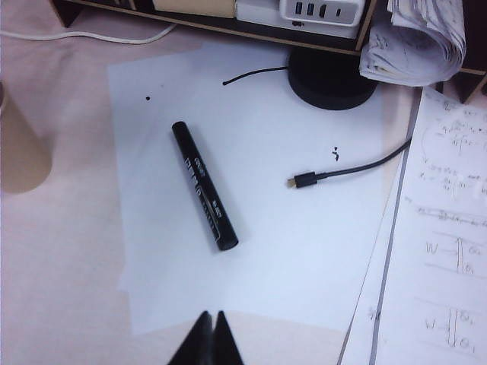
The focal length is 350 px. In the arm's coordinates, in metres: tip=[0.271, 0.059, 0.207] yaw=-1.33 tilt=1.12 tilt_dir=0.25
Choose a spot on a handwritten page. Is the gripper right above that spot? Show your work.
Handwritten page: pixel (434, 308)
Going straight down, the gripper lands: below the image
Offset right in the image ≈ 0.150 m
Offset up in the image ≈ 0.045 m
Image right, in the arm's axes = (cos(yaw), sin(yaw)) = (cos(-1.33), sin(-1.33)) = (0.238, -0.971)
Image up, in the arm's axes = (-sin(yaw), cos(yaw)) = (0.971, 0.238)
Move = offset right × image right + offset up × image up = 0.150 × (0.238, -0.971) + 0.045 × (0.971, 0.238) = (0.079, -0.135) m
Goal = tip + move = (0.271, 0.059) + (0.079, -0.135) = (0.350, -0.076) m
Distance to move = √(0.079² + (-0.135)²) = 0.156 m
Lined up (within 0.02 m)? 0.156 ≥ 0.02, so no
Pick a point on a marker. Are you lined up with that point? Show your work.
Marker: pixel (225, 237)
Going straight down, the gripper lands: below the image
Offset right in the image ≈ -0.013 m
Offset up in the image ≈ 0.093 m
Image right, in the arm's axes = (cos(yaw), sin(yaw)) = (cos(-1.33), sin(-1.33)) = (0.238, -0.971)
Image up, in the arm's axes = (-sin(yaw), cos(yaw)) = (0.971, 0.238)
Move = offset right × image right + offset up × image up = -0.013 × (0.238, -0.971) + 0.093 × (0.971, 0.238) = (0.087, 0.035) m
Goal = tip + move = (0.271, 0.059) + (0.087, 0.035) = (0.358, 0.094) m
Distance to move = √(0.087² + 0.035²) = 0.094 m
Lined up (within 0.02 m)? 0.094 ≥ 0.02, so no
